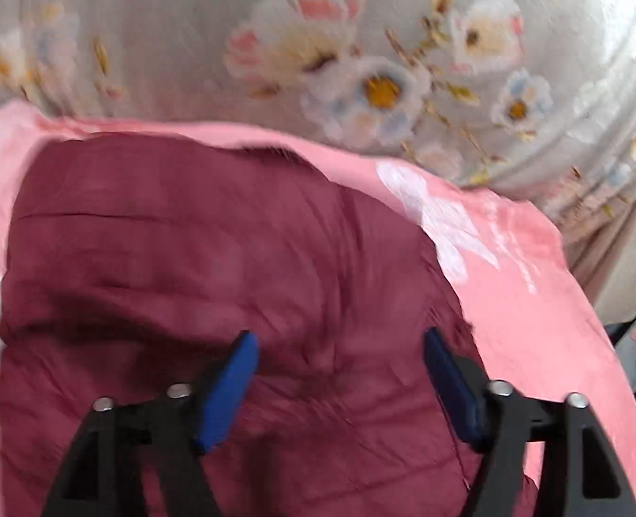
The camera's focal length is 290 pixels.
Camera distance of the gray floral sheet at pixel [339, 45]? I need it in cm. 34 cm.
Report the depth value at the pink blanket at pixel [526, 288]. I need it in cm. 43 cm.
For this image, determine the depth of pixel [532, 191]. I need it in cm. 58 cm.
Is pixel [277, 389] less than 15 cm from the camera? Nope.
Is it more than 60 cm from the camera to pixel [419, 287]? Nope.
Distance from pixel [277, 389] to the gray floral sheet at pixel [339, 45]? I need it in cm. 45 cm.
